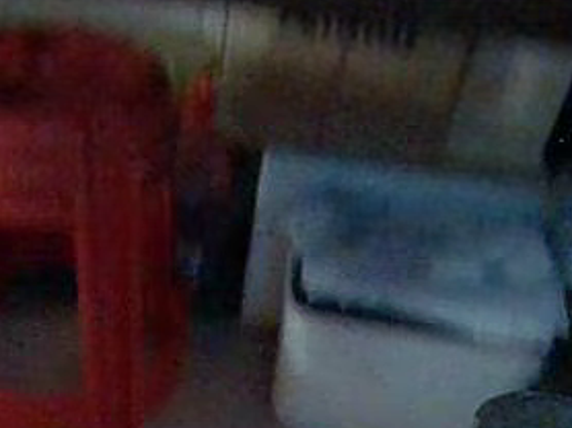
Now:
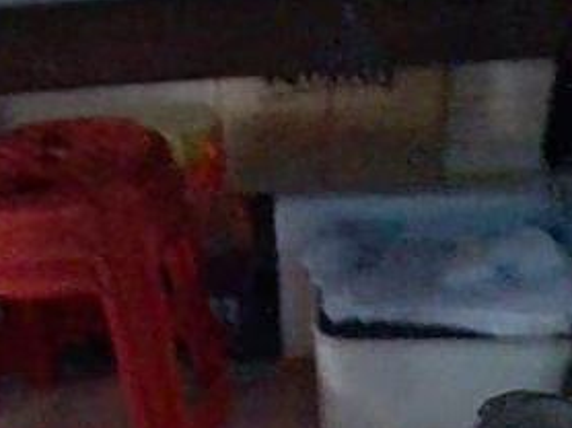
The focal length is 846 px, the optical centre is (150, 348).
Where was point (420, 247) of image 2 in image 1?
[410, 229]
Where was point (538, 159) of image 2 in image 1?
[539, 155]
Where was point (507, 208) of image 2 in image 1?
[502, 202]
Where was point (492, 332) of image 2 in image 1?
[471, 330]
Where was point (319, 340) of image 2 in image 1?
[290, 311]
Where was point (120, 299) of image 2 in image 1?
[93, 237]
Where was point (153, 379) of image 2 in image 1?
[113, 329]
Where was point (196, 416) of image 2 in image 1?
[149, 372]
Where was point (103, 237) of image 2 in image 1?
[86, 166]
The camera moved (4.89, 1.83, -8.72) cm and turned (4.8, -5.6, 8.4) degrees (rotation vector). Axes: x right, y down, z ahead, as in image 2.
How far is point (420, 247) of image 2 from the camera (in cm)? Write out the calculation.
Match in image 1: (410, 229)
Lens distortion: small
With the camera's turn undone = (410, 229) rotated by (-4.8, 5.6, -8.4) degrees = (484, 254)
Disparity in x = 484 - 420 = 64 px
Pixels from centre = 484 - 150 = 334 px
Depth = (focal length × move right - pixels from centre × move ahead) / disparity = (846 × 4.89 - 334 × (-8.72)) / 64 = (4136.94 - (-2912.48)) / 64 = 7049.42 / 64 = 110.1 cm
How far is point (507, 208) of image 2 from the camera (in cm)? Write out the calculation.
Match in image 1: (502, 202)
Lens distortion: small
With the camera's turn undone = (502, 202) rotated by (-4.8, 5.6, -8.4) degrees = (576, 212)
Disparity in x = 576 - 507 = 69 px
Pixels from centre = 576 - 150 = 426 px
Depth = (focal length × move right - pixels from centre × move ahead) / disparity = (846 × 4.89 - 426 × (-8.72)) / 69 = (4136.94 - (-3714.72)) / 69 = 7851.66 / 69 = 113.8 cm
